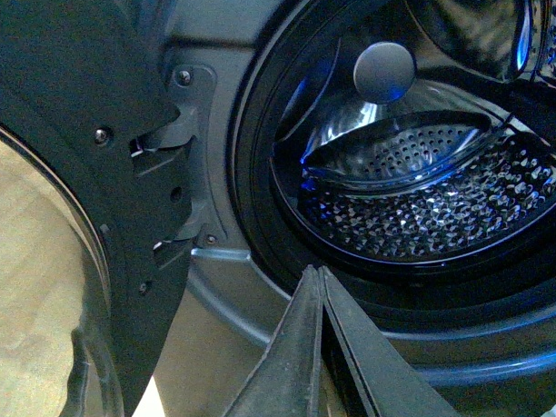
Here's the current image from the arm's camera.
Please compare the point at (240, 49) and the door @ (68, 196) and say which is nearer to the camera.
The door @ (68, 196)
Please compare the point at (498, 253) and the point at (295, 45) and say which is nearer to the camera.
The point at (295, 45)
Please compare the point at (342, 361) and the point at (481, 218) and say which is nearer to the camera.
The point at (342, 361)
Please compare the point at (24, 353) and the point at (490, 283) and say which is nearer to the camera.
The point at (24, 353)
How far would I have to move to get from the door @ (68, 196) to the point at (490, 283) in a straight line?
Roughly 414 mm
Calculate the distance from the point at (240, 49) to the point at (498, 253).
Roughly 376 mm
